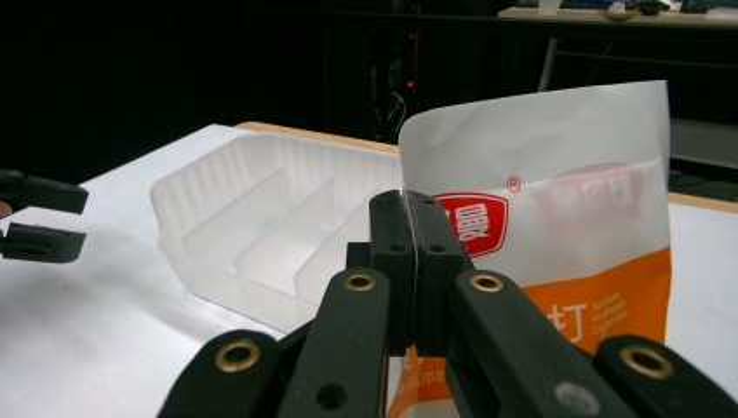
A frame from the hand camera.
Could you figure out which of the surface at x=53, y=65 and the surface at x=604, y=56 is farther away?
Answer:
the surface at x=604, y=56
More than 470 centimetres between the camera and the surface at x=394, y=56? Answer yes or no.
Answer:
no
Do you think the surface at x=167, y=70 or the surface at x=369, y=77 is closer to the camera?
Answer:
the surface at x=167, y=70
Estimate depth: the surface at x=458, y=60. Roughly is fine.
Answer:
about 160 centimetres
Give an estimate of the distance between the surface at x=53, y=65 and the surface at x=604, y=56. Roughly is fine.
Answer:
about 185 centimetres
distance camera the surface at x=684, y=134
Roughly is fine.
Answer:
about 138 centimetres
